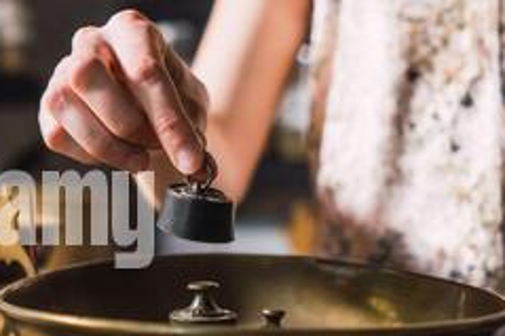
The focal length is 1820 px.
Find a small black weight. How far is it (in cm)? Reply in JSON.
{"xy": [197, 214], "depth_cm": 92.4}
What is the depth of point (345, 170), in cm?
126.4
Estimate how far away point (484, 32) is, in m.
1.201
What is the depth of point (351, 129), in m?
1.260
